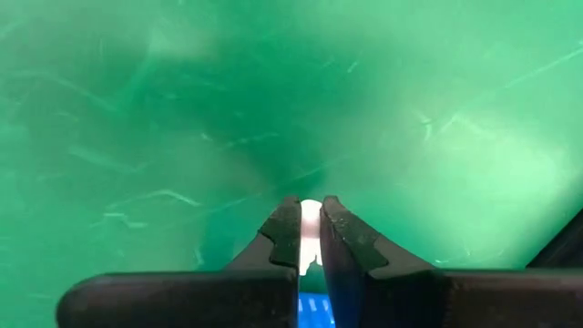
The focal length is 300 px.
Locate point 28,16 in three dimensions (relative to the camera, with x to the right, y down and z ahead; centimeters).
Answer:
(-6.9, -3.9, 7.8)

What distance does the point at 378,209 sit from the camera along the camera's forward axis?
0.13 metres

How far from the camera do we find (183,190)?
0.366 feet

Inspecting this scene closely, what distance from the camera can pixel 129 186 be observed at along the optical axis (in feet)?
0.35

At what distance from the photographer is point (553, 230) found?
150 mm

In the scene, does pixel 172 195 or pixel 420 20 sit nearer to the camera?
pixel 420 20

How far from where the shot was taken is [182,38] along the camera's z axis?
85mm

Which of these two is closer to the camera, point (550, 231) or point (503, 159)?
point (503, 159)

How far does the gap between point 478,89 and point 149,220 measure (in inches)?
5.21

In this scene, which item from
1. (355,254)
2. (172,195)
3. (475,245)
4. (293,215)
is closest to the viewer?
(355,254)

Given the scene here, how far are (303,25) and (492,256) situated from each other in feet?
0.50

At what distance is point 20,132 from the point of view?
9.3 cm

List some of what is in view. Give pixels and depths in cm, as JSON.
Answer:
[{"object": "small white trinket", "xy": [311, 227], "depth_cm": 11.1}]

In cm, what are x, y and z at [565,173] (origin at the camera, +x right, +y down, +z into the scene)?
(12.3, 0.5, 13.1)

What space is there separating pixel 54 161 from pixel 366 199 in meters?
0.12

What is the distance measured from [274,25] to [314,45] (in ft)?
0.04

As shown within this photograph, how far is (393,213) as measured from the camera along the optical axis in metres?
0.13

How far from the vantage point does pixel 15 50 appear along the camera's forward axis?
0.268 ft
